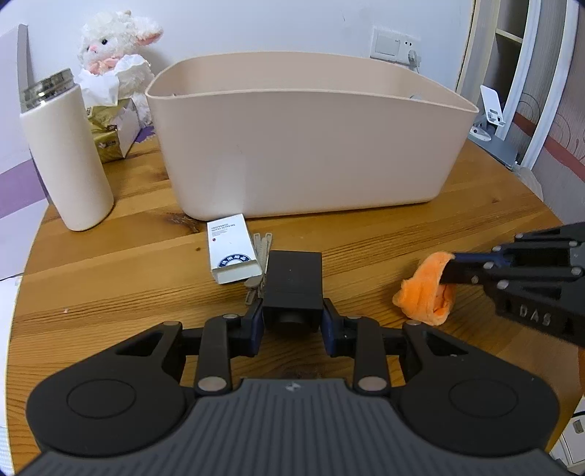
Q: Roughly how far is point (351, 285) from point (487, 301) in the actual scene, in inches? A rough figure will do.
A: approximately 5 inches
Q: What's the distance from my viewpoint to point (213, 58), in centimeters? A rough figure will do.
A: approximately 26 centimeters
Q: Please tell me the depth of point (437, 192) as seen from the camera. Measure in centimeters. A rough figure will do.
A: approximately 25 centimeters
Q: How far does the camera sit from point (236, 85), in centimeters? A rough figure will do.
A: approximately 30 centimeters
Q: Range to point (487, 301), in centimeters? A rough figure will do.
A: approximately 18 centimeters
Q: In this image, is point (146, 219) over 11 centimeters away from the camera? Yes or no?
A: yes
